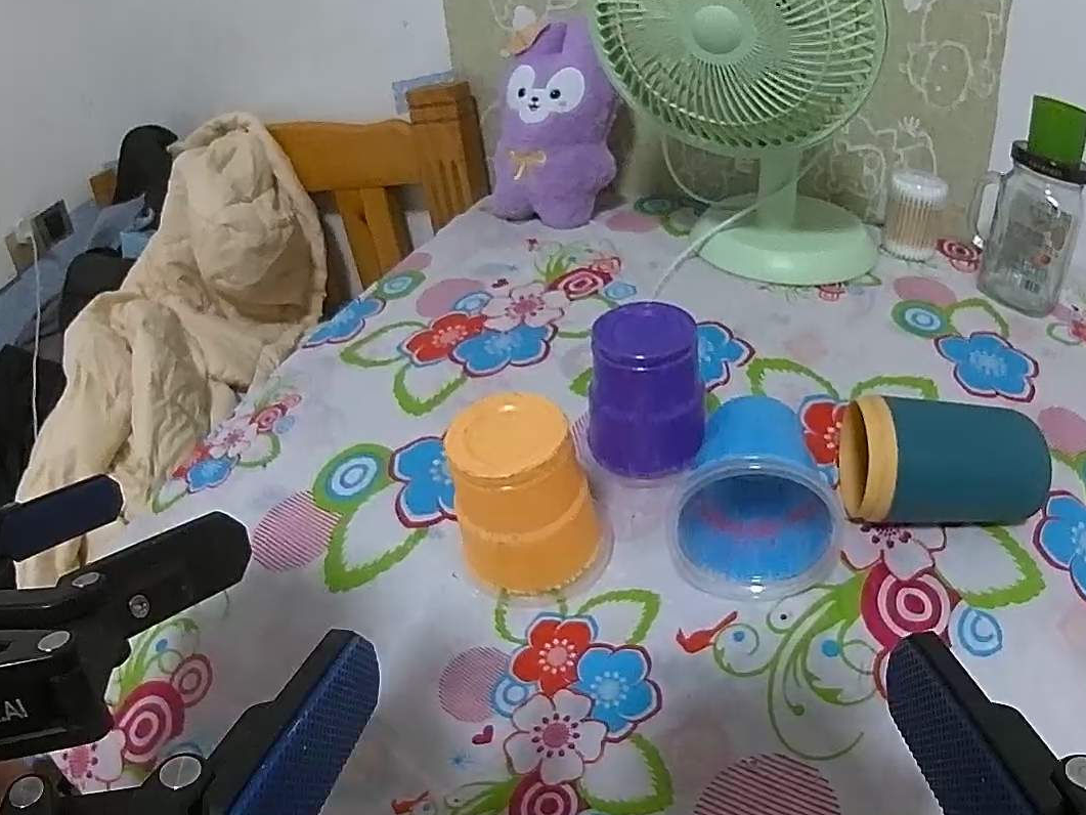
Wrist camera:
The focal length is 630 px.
If my eyes are on the purple cup at (644, 347) and I'm where the camera is, should I glance left or right to spot the teal canister?
[A] left [B] right
B
If this photo were rotated 180 degrees, which would then sit nearer the top edge, the purple cup at (644, 347) or the orange cup at (530, 532)?
[A] the purple cup [B] the orange cup
B
Which direction of camera yaw, left or right, would take the teal canister farther from the middle of the image?
[A] right [B] left
B
If the blue cup at (757, 518) were moved to the other side of the orange cup at (530, 532), which way would it travel in the picture, right or left?
[A] right [B] left
B
